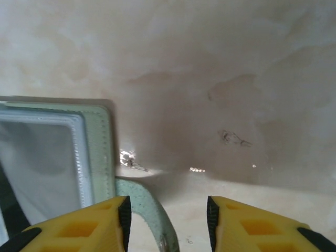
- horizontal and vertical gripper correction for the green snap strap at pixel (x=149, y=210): Left by 11 mm and down by 17 mm
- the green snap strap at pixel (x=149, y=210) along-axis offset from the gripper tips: 13 mm
